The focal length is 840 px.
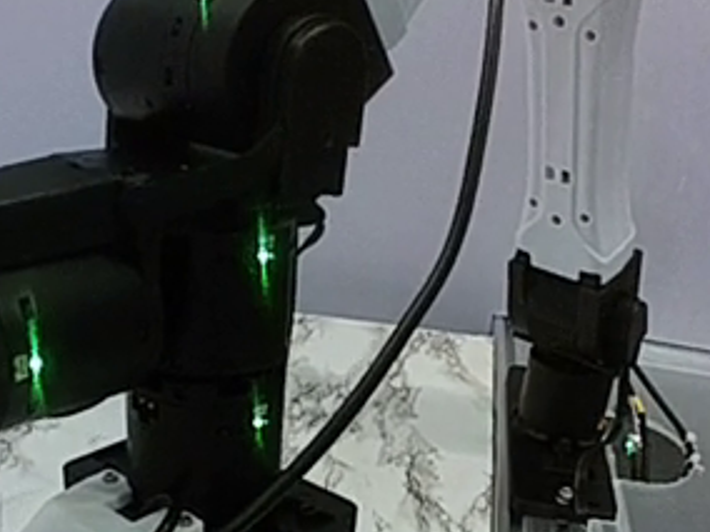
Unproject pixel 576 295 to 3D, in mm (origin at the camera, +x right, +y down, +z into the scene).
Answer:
(134, 16, 500)

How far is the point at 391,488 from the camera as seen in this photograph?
509mm

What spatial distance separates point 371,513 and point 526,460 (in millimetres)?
118

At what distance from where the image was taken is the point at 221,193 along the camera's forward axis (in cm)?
23.6

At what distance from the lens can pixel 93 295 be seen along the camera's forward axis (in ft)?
0.715

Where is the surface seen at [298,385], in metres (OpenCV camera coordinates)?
(-0.042, 0.089, 0.624)

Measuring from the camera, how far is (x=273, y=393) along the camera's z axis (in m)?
0.278

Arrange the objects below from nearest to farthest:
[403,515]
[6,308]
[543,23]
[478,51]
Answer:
[6,308] → [543,23] → [403,515] → [478,51]

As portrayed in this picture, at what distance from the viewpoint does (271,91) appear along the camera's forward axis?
9.14 inches

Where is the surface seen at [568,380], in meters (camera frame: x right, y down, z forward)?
(0.140, 0.073, 0.538)

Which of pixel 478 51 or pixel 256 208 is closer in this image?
pixel 256 208

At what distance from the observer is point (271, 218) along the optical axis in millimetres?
252

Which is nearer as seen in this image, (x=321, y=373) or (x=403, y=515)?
(x=403, y=515)

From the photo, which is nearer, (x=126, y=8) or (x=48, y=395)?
(x=48, y=395)

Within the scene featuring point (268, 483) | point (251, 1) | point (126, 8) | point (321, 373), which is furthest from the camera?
point (321, 373)

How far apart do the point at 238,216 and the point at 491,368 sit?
46.6cm

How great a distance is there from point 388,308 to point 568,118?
0.375 m

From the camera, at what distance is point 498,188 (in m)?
0.748

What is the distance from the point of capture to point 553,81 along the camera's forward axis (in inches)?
17.44

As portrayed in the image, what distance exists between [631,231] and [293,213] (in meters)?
0.304

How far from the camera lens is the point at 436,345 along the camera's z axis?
2.347 feet

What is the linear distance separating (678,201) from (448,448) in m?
0.333

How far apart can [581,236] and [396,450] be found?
188 millimetres
